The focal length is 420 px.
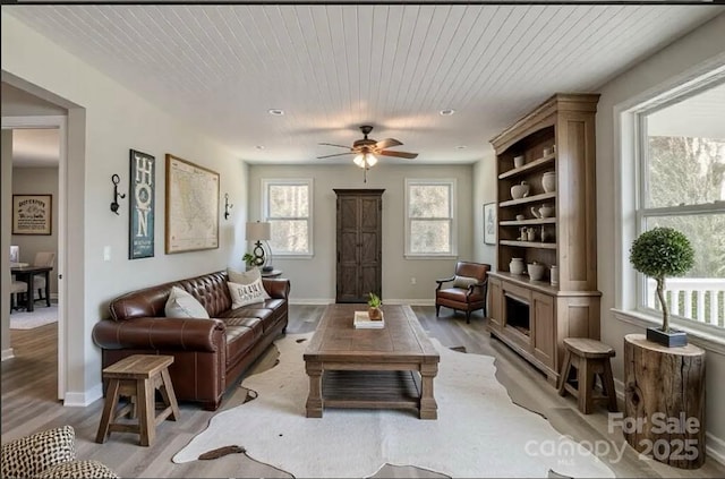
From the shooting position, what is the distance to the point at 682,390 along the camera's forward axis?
259 centimetres

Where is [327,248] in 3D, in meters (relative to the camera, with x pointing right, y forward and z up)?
(-0.62, 7.43, -0.16)

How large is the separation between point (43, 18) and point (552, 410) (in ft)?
14.7

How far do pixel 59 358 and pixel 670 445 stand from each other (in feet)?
14.6

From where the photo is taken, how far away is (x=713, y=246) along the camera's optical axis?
2828 mm

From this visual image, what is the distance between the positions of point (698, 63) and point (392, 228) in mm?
5093

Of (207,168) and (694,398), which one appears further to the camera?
(207,168)

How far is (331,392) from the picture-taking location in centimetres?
334

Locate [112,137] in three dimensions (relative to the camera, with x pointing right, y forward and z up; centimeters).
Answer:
(-216, 360, 88)

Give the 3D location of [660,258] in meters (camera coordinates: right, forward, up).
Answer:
(1.98, 2.76, -0.13)

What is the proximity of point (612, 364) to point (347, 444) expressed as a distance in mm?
2403

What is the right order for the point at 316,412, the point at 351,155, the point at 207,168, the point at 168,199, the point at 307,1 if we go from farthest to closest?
1. the point at 351,155
2. the point at 207,168
3. the point at 168,199
4. the point at 316,412
5. the point at 307,1

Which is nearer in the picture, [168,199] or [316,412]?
[316,412]

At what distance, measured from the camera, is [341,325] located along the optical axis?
3873 millimetres

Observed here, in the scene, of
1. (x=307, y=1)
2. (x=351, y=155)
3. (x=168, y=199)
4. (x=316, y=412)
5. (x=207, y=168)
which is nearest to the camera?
(x=307, y=1)

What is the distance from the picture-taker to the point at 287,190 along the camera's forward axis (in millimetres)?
7566

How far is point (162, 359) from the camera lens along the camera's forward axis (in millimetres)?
3023

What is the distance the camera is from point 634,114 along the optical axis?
344cm

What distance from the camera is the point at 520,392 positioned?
3576 mm

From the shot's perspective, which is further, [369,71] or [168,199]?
[168,199]

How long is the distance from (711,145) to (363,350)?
281 centimetres

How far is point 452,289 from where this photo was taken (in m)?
6.54

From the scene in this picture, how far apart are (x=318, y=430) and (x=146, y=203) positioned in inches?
108
